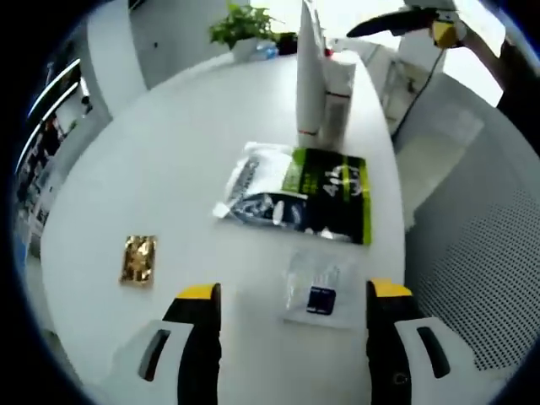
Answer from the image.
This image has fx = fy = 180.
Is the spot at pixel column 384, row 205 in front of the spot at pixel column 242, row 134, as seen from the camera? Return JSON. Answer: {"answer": true}
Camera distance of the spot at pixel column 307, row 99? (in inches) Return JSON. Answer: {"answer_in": 6.2}
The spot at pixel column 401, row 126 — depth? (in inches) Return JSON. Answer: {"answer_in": 9.6}
